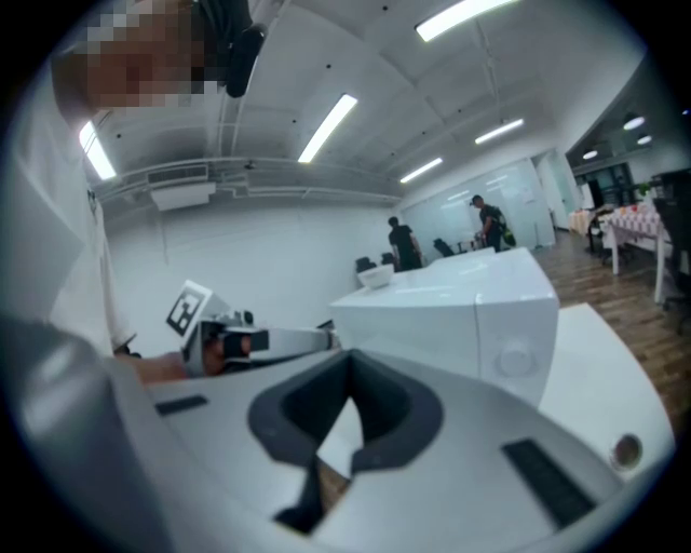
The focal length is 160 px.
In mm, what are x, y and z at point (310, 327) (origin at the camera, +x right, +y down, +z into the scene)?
(-774, 1130, 3091)

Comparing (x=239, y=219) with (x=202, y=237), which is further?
(x=239, y=219)

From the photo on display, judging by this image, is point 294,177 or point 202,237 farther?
point 294,177

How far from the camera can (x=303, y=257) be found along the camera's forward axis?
326.8 centimetres

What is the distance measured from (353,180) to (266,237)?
2818 millimetres

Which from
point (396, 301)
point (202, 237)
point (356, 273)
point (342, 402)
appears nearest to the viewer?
point (342, 402)

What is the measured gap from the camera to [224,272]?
2.341m

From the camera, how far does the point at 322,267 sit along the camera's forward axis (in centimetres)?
348.3

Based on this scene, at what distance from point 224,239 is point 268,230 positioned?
32.85 inches

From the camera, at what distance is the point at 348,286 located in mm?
3801

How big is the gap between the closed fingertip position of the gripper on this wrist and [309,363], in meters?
0.025

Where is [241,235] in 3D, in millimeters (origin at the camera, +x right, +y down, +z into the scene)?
(-1959, -635, 2606)

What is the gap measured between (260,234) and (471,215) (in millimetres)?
5280

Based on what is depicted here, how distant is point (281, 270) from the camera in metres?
2.951

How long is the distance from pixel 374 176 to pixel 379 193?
0.569 meters

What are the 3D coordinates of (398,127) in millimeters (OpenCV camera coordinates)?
(1145, -3308, 2959)

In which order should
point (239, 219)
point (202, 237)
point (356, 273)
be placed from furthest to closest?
point (356, 273)
point (239, 219)
point (202, 237)

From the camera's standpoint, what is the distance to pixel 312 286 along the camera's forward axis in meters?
3.267

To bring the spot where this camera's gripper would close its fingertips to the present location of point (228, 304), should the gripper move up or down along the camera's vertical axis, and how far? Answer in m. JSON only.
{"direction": "down", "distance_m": 0.494}

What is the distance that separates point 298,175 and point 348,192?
4.031 feet

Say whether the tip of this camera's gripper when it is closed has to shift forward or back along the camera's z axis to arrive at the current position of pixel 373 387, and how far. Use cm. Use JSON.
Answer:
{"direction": "back", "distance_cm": 2.8}

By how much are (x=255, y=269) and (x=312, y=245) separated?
4.199 feet

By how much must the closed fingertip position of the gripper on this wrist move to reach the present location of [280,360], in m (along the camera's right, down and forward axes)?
(-0.055, 0.027, 0.023)

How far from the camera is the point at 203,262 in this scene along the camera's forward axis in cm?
215.4

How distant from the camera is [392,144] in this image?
3569mm

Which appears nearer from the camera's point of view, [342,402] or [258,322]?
[342,402]

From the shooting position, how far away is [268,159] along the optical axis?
2008mm
